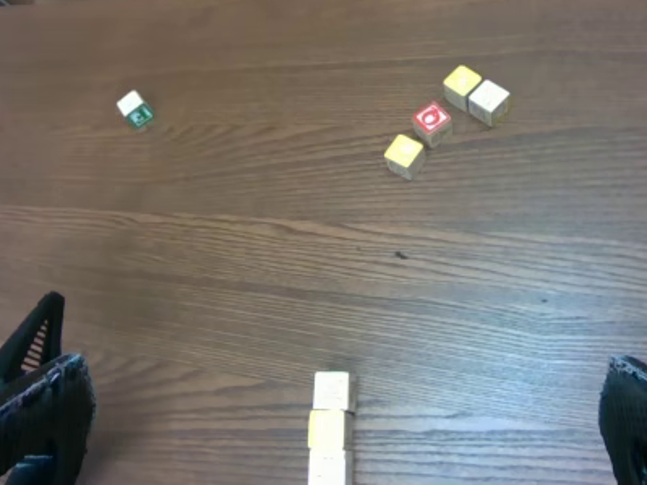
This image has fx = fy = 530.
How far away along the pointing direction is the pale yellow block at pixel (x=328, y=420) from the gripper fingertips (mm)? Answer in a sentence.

The fingertips would draw even with the pale yellow block at pixel (x=328, y=420) after a forward move of 243 mm.

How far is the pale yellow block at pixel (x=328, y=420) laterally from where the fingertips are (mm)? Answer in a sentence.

Seen from the wrist camera, the pale yellow block at pixel (x=328, y=420) is offset from the fingertips by 15 mm left.

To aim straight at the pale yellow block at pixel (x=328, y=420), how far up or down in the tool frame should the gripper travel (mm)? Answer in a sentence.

The TCP, moving up or down in the tool frame to center on the pale yellow block at pixel (x=328, y=420), needs to go 281 mm down.

